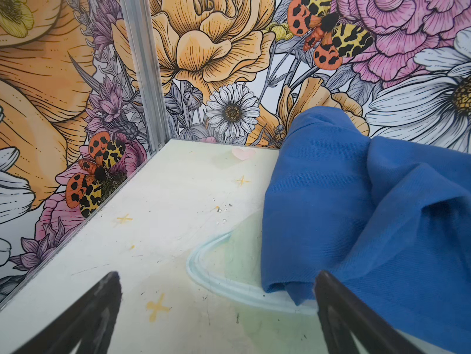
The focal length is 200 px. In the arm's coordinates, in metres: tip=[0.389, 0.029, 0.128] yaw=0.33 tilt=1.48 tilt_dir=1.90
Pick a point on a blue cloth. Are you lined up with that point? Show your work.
Blue cloth: pixel (389, 213)
Where the gripper would land if lowered vertically: below the image
Error right in the image ≈ 0.122 m
Error up in the image ≈ 0.049 m
Image right, in the arm's axes = (cos(yaw), sin(yaw)) = (cos(0.33), sin(0.33)) = (0.946, 0.324)
Image up, in the arm's axes = (-sin(yaw), cos(yaw)) = (-0.324, 0.946)
Move = error right × image right + error up × image up = 0.122 × (0.946, 0.324) + 0.049 × (-0.324, 0.946) = (0.100, 0.086) m
New position = tip + move = (0.389, 0.029) + (0.100, 0.086) = (0.489, 0.115) m
Distance to move = √(0.100² + 0.086²) = 0.132 m
Lined up (within 0.02 m)? 0.132 ≥ 0.02, so no
